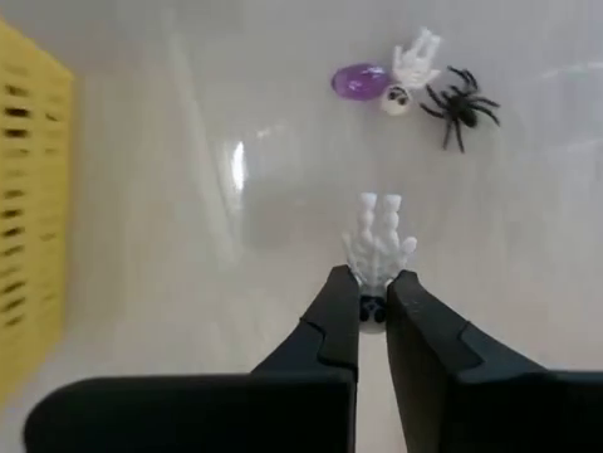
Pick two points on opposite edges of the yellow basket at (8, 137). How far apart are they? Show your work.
Real span ~ 13.0 cm
Opposite edges: (8, 27), (8, 394)
Apparent span = 394 - 27 = 367 px
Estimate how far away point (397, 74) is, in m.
0.16
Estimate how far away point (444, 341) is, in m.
0.07
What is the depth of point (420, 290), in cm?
9.3
